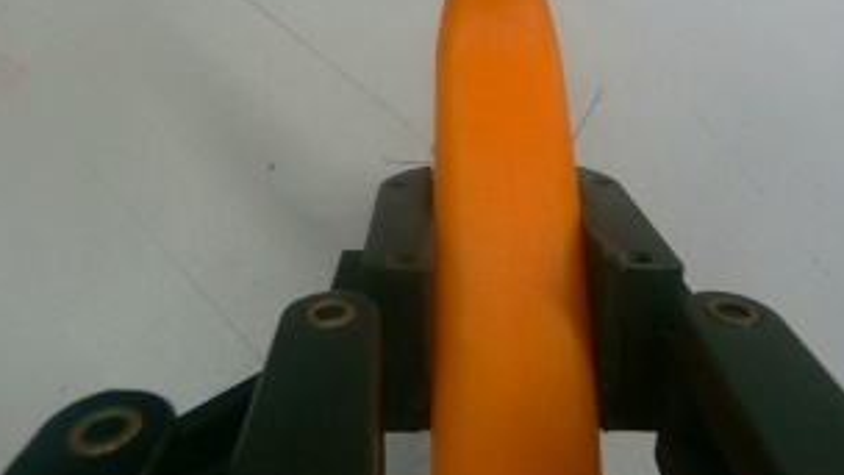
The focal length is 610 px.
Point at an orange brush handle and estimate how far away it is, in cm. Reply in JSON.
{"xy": [517, 454], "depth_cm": 7.4}
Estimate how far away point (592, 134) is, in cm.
22.9
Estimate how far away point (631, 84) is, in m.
0.243
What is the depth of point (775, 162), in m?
0.227
